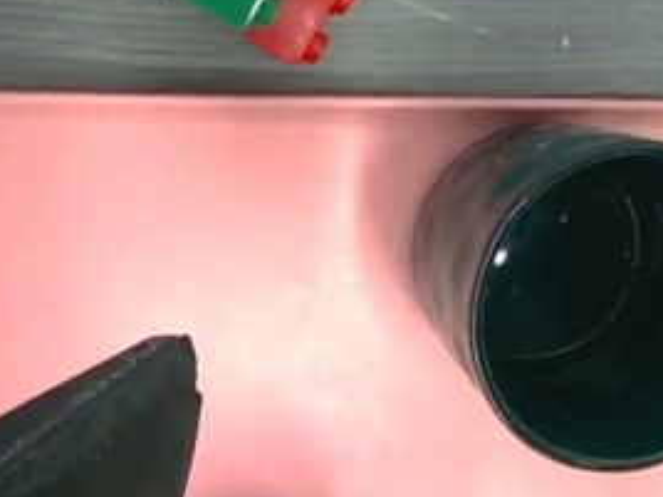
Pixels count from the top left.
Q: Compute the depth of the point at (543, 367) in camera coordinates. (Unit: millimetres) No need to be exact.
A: 345 mm.
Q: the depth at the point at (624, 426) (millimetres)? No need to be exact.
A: 294 mm.
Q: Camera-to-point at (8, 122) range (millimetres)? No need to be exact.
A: 319 mm.
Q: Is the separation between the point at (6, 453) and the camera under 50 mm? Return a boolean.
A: False
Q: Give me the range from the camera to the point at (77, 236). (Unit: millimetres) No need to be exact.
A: 328 mm.
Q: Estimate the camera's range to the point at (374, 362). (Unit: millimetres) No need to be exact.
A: 351 mm.
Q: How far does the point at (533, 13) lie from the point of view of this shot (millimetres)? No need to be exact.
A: 337 mm.
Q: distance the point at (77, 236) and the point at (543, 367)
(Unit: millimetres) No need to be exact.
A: 149 mm.
